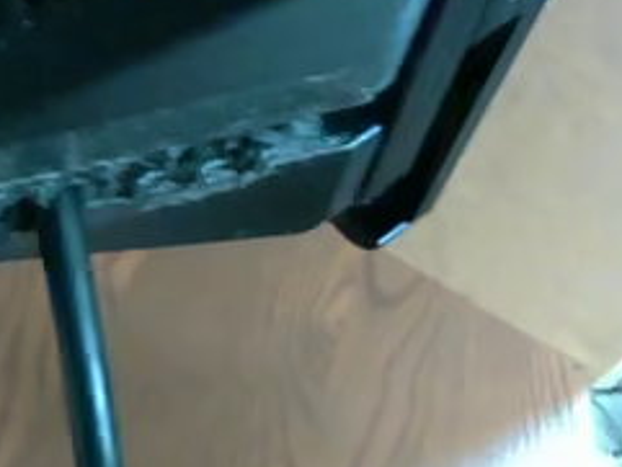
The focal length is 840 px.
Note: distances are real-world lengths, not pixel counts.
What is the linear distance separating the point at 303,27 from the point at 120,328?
57.1 cm

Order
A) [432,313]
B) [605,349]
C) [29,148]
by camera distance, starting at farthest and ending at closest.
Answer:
1. [605,349]
2. [432,313]
3. [29,148]

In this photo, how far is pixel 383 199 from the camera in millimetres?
135

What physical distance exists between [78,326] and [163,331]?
0.571 m

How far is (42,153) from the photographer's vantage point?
0.075m

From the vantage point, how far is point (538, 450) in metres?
0.783

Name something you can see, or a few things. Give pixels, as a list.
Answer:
- black cable [86,427]

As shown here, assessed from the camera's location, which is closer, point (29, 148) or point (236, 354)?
point (29, 148)

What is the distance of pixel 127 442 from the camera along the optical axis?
1.781ft

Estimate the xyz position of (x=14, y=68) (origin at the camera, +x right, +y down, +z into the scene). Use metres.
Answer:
(-0.026, -0.015, 0.073)

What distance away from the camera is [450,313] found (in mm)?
885

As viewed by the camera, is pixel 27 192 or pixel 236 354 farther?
pixel 236 354

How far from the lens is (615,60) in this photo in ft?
2.583

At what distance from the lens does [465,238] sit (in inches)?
35.14

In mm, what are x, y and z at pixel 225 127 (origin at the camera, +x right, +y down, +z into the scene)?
(-8, -10, 82)

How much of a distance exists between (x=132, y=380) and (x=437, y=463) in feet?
0.875

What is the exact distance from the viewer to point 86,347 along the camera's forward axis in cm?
8.6

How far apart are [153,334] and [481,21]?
566 millimetres
